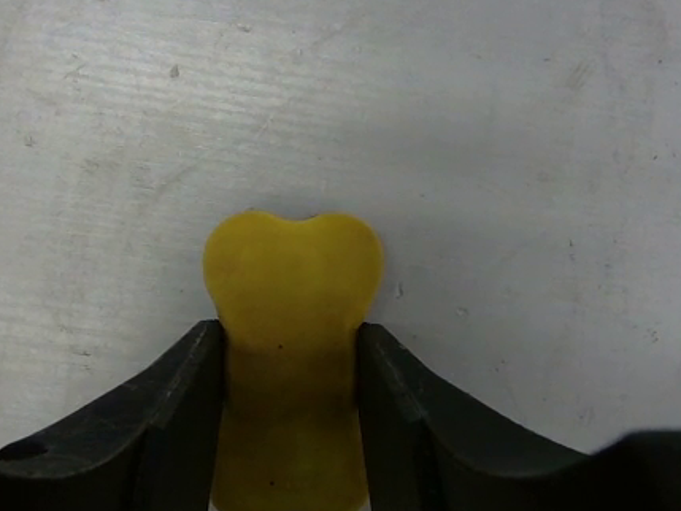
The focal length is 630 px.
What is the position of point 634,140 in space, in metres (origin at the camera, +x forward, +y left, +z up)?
(0.162, -0.074, 0.029)

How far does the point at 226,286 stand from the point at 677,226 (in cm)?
11.6

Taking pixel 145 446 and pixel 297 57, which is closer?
pixel 145 446

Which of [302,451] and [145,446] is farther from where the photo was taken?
[302,451]

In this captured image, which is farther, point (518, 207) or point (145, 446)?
point (518, 207)

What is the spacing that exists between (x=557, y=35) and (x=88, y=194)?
0.404 feet

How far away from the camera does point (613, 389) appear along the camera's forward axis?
6.63 inches

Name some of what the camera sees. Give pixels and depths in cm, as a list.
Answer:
- yellow eraser [291,267]: 13.6 cm

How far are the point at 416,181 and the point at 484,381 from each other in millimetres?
55

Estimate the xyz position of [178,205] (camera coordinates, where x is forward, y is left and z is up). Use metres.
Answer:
(0.153, 0.040, 0.012)

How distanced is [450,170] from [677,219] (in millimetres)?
60

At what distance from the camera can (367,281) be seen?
141 mm

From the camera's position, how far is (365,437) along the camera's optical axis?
0.422 ft

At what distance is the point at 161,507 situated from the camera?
77 millimetres

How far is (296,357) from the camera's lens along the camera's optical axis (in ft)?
0.46

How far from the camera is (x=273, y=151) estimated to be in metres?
0.15

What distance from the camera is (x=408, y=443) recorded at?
0.08 metres

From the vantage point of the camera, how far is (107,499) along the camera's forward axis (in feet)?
0.18
